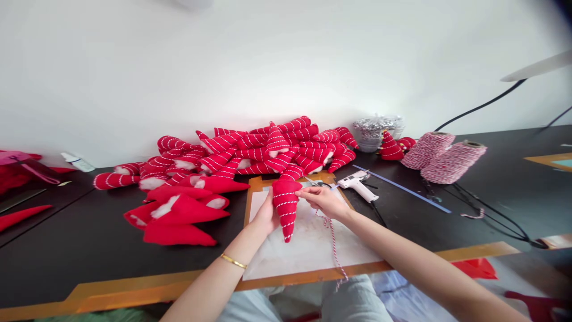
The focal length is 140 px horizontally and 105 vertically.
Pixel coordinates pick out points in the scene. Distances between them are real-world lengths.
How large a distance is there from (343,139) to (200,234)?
65.5 cm

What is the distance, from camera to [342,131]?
0.640 meters

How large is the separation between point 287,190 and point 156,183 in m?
0.480

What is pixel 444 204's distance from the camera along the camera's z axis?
38.5 cm

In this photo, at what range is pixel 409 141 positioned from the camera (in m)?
0.628

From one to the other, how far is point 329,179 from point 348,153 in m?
0.169

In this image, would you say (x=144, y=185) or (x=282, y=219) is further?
(x=144, y=185)

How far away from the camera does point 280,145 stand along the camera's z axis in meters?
0.464

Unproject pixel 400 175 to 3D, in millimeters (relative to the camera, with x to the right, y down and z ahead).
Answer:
(418, 71, 521)

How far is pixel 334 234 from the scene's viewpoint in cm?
33.0

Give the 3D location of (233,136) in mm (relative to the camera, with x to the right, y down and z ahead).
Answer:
(-190, -119, 500)

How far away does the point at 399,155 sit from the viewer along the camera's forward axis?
0.572m

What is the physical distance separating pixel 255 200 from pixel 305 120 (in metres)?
0.443

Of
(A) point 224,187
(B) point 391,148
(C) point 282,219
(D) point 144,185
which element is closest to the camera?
(C) point 282,219

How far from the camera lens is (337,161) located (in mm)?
550

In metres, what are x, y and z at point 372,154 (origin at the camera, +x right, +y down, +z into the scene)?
(0.409, -0.046, 0.675)

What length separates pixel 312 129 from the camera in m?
0.543

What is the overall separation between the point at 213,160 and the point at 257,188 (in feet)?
0.633

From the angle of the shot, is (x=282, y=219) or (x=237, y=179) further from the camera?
(x=237, y=179)

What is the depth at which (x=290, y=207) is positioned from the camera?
12.56 inches

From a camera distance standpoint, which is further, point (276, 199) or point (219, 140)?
point (219, 140)

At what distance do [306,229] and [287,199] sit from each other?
0.122 m

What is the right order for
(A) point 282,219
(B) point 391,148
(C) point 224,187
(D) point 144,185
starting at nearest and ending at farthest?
1. (A) point 282,219
2. (C) point 224,187
3. (D) point 144,185
4. (B) point 391,148
